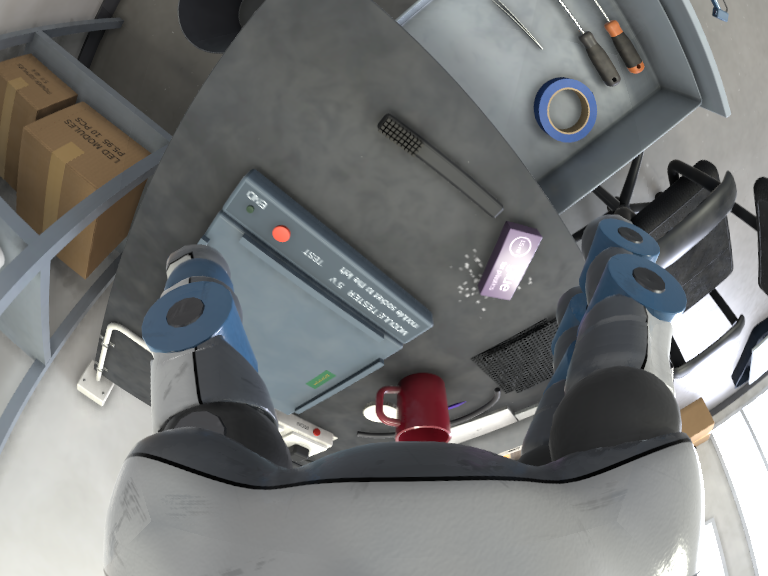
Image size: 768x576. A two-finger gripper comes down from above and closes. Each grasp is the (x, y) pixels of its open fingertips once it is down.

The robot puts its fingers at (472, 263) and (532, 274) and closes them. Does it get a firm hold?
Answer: Yes

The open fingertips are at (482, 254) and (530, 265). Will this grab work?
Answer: Yes

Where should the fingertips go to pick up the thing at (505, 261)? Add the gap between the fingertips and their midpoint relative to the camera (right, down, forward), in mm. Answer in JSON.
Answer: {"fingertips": [[472, 250], [540, 265]], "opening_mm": 87, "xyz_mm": [139, -34, 368]}

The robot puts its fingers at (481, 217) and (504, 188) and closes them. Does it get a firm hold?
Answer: No

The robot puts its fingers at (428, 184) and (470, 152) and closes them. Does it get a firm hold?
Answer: Yes

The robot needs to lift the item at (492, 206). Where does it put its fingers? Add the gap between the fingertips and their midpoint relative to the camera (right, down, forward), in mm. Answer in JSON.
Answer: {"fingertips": [[431, 180], [459, 150]], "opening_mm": 40, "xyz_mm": [57, -115, 307]}

